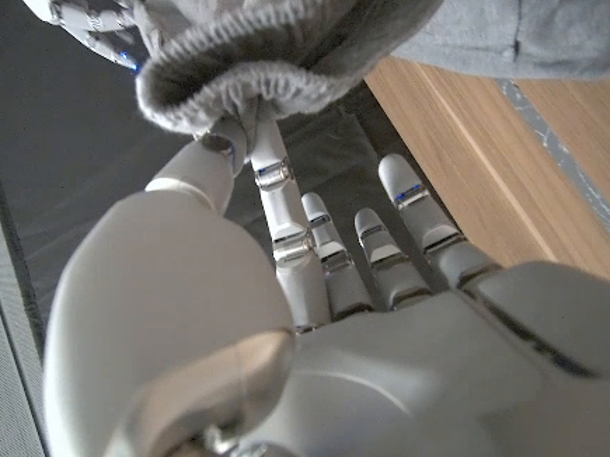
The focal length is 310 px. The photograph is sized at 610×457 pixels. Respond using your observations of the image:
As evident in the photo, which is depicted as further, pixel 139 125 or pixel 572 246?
pixel 139 125

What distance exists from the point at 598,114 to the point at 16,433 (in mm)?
1689

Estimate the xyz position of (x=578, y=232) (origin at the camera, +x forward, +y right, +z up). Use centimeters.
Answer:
(32.9, 25.5, -0.4)

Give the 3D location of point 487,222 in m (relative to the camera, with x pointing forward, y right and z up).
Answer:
(0.476, 0.253, 0.007)

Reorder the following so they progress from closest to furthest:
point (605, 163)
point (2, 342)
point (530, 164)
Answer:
point (605, 163)
point (530, 164)
point (2, 342)

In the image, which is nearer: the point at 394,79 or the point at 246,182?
the point at 394,79

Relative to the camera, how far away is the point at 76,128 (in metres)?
0.647

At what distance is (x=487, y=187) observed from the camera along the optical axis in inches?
16.97

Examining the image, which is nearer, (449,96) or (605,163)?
(605,163)

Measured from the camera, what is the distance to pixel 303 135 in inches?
24.25

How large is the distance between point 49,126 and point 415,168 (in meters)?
0.794

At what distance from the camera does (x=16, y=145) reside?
66.1cm

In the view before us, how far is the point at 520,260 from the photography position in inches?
17.57

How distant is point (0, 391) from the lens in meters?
1.028

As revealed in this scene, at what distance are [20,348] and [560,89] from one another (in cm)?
172.2

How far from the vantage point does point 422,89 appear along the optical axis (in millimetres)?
451

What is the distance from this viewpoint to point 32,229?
2.051 feet

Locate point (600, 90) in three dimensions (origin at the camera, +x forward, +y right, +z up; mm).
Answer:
(244, 200, 86)

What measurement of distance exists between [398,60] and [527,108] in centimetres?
21.1

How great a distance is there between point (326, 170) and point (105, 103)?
1.648 feet

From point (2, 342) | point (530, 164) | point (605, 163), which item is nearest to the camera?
point (605, 163)

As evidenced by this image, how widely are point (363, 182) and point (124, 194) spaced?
486 mm

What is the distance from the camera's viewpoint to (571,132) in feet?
0.923
